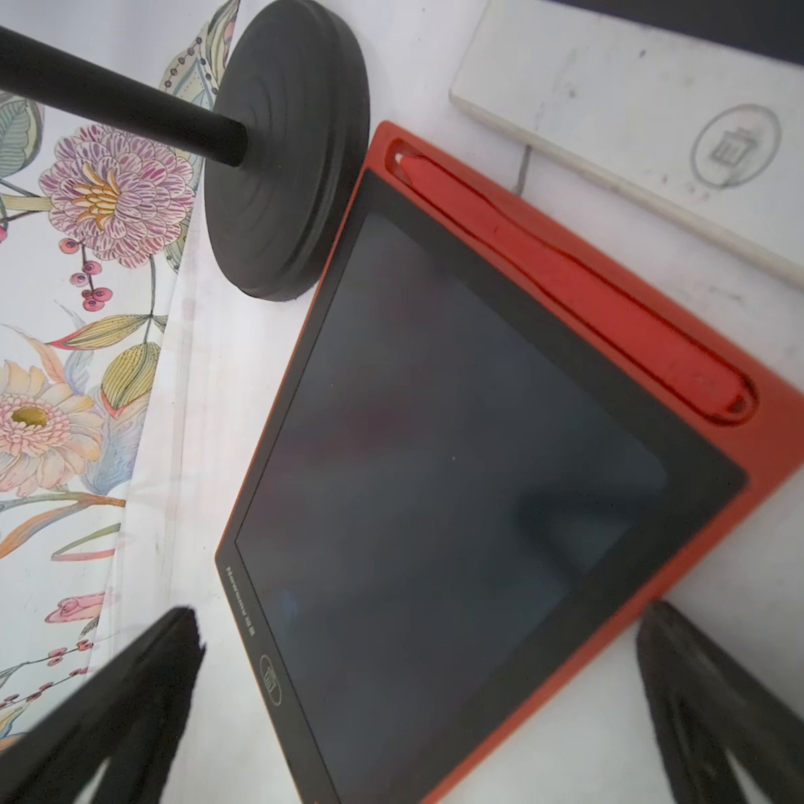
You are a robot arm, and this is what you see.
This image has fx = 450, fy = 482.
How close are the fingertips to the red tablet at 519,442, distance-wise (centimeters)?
Roughly 4.9 centimeters.
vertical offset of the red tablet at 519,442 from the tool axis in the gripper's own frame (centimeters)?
Up by 2.5 centimeters.
